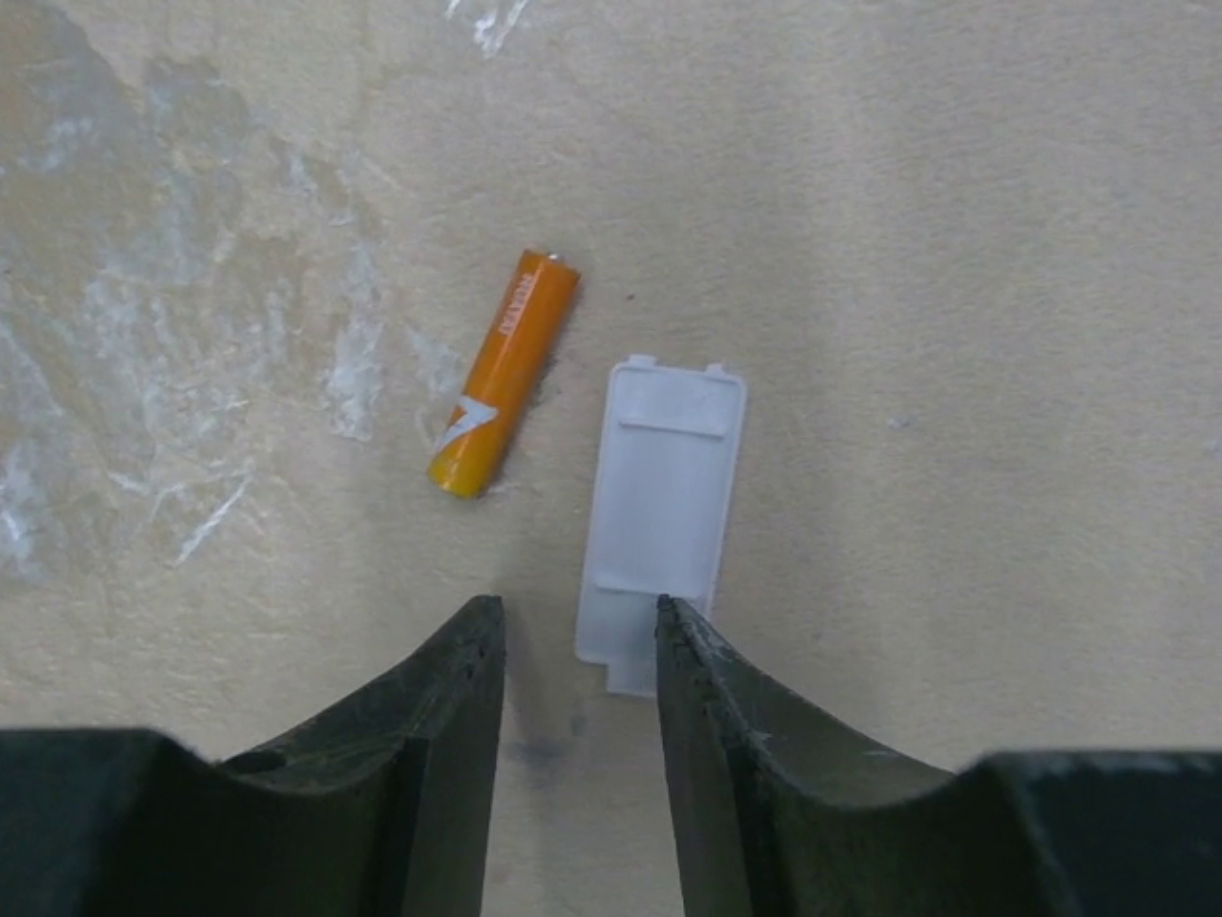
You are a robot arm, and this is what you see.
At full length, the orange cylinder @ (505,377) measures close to 0.043 m.
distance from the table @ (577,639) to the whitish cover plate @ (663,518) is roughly 0.028 m
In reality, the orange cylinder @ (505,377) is 0.011 m wide.
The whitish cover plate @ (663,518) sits 0.151 m from the camera.
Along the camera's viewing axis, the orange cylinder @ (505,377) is 0.138 m out.
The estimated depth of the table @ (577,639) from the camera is 0.156 m.
